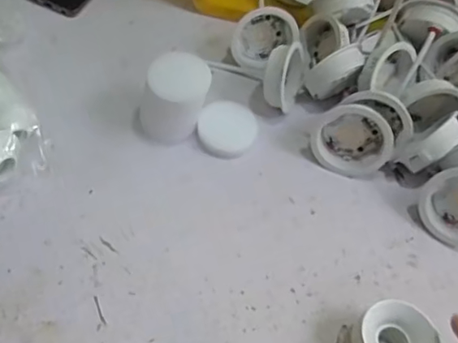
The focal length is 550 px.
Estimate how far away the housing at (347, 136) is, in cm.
53.1
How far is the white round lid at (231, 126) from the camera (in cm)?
55.3
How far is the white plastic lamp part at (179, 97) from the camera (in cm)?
52.4
